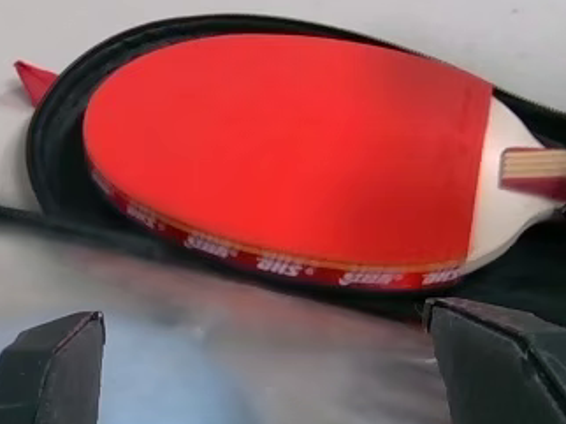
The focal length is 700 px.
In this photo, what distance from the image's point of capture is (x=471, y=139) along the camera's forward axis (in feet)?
0.717

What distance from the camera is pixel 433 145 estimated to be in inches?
8.48

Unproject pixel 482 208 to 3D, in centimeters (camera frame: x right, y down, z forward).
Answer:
(5.5, -0.1, 20.1)

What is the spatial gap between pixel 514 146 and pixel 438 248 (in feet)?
0.187

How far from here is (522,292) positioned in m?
0.201

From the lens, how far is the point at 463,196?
20.0 cm

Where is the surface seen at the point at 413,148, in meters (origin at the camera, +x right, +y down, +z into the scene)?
(0.038, -0.019, 0.213)

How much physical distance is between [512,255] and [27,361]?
167mm

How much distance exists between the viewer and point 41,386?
71 mm

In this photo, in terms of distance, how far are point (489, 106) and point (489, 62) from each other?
3.27 inches

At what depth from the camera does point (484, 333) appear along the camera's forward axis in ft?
0.302

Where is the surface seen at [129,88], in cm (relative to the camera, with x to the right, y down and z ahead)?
(-4.7, -3.8, 21.0)

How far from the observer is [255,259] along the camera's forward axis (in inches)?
6.75

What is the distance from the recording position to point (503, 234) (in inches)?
7.73

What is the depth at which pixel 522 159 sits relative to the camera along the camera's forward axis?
0.706 feet

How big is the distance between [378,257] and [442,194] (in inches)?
1.40
